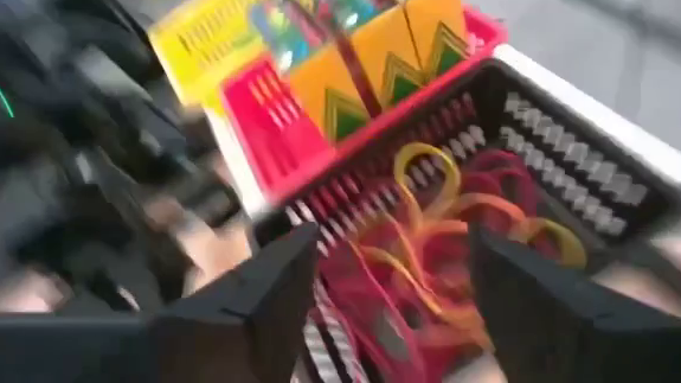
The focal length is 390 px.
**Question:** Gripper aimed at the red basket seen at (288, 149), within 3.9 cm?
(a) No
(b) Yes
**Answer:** a

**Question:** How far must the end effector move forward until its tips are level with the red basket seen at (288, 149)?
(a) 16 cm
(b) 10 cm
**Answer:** a

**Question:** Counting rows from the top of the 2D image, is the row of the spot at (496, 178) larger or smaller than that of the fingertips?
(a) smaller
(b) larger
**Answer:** a

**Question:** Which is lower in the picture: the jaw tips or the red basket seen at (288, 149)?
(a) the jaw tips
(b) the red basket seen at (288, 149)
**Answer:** a

